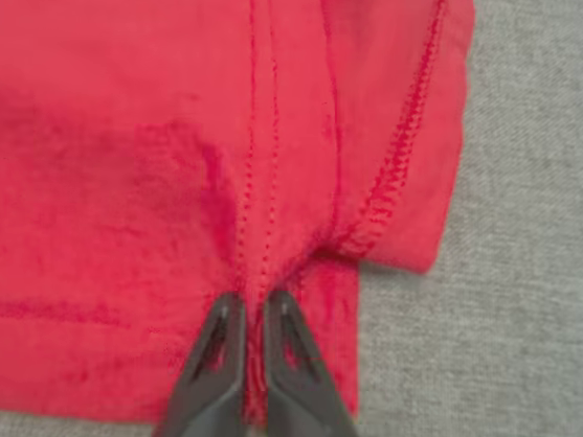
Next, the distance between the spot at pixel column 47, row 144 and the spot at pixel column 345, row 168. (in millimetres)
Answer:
64 millimetres
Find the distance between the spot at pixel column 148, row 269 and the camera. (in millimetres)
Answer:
102 millimetres
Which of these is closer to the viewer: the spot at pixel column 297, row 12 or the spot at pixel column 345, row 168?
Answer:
the spot at pixel column 345, row 168
